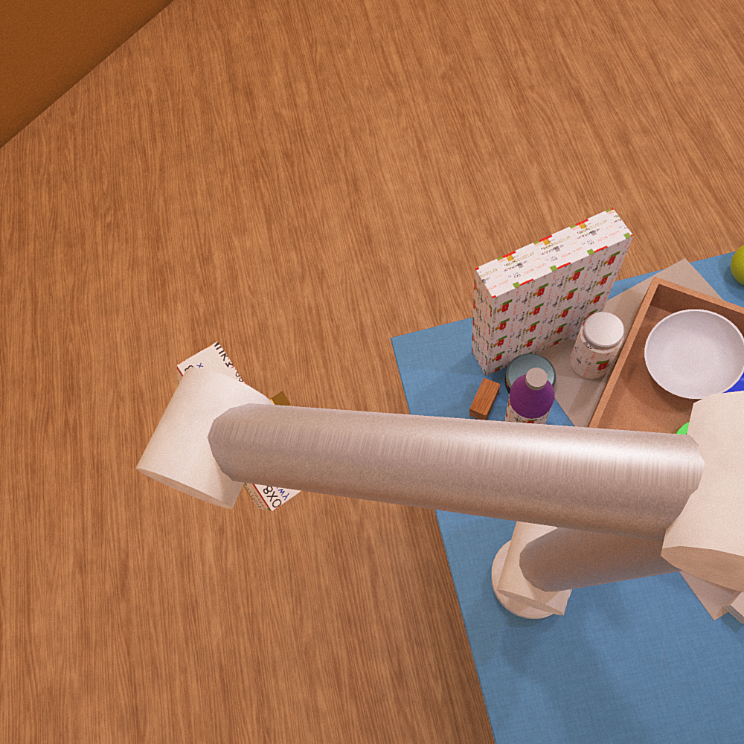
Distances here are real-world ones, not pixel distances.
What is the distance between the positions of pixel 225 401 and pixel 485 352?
622 mm

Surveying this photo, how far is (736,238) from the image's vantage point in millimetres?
2011

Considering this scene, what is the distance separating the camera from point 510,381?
1148 mm

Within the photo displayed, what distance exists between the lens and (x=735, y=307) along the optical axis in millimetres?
1110

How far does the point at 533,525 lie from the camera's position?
0.91m

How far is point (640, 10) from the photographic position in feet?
7.95

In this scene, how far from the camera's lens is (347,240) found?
7.141 feet

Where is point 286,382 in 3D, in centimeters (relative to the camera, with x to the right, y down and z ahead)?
(-25.7, 3.2, 199.9)

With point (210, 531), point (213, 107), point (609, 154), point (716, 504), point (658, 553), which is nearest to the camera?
point (716, 504)

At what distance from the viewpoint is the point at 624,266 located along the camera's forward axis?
2.02 meters

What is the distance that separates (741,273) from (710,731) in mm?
735

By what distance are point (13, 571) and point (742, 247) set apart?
1955 mm

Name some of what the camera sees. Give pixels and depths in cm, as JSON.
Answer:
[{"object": "block", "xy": [484, 399], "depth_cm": 114.3}, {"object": "bowl", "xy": [695, 353], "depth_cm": 111.6}]

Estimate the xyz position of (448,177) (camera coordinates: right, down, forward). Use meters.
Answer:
(0.255, -0.650, 2.229)

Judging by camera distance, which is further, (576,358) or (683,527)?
(576,358)

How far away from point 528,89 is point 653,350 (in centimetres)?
154.6

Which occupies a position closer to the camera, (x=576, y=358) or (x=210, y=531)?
(x=576, y=358)

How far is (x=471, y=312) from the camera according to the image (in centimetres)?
201.8
